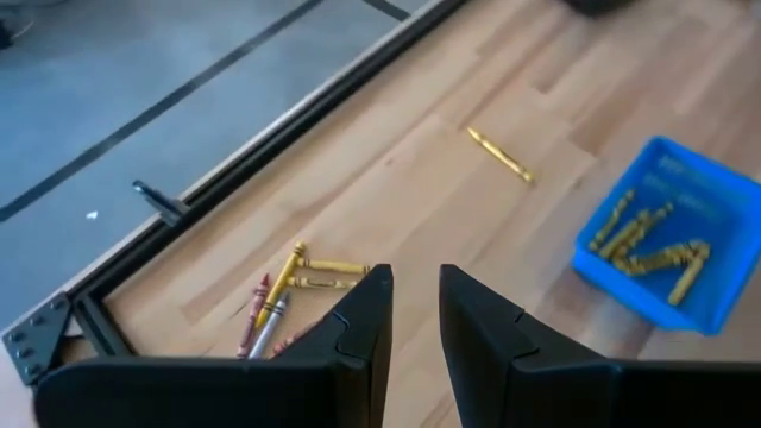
Is the blue basket at <672, 176> less than 60 centimetres from where the fingers end? Write 1 for yes and 0 for no. -> 1
If I want the fingers aimed exactly at the black frame rail at <32, 340>, how do I shift them without going forward? (Unit: cm) Count right and up as positive. -> -33.1, -17.0
left or right for the yellow crayon at <321, 265> -> left
Forward distance along the gripper's pointing direction, fingertips to the yellow crayon at <321, 265>? (Unit: cm) -> 24.5
Ignoring left-right and up-down, how far ahead of the fingers along the approach axis is the black frame rail at <32, 340>? (Unit: cm) -> 19.1
